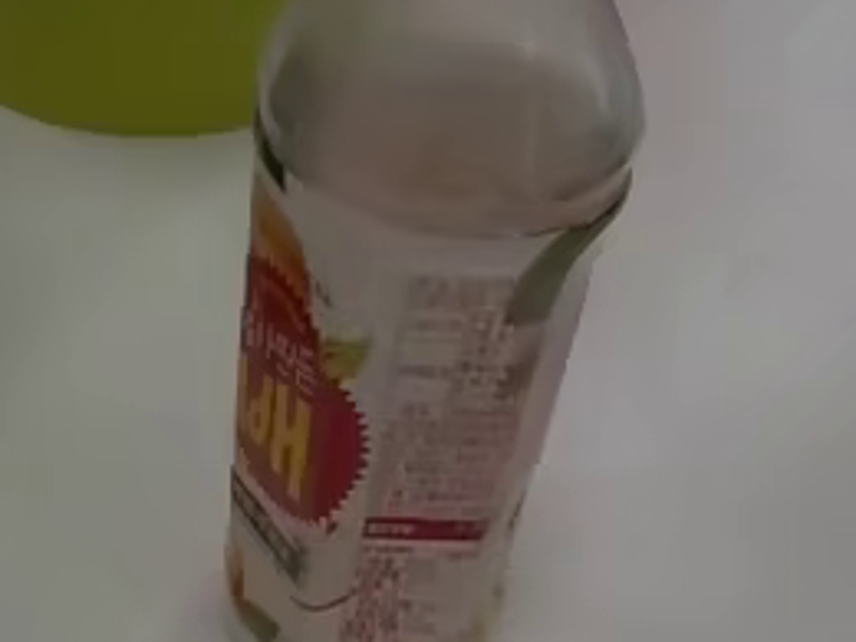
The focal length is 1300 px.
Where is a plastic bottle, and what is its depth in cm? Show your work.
Position in the image: (432, 268)
Endpoints: (254, 147), (598, 250)
Span in the image = √((598 − 254)² + (250 − 147)²) = 359 px
Physical span ≈ 6.1 cm
Depth = focal length × physical span / span in the image = 1300 × 6.1 / 359 = 22.1 cm
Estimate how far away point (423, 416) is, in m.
0.24
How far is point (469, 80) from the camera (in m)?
0.20
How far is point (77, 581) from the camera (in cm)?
32.0
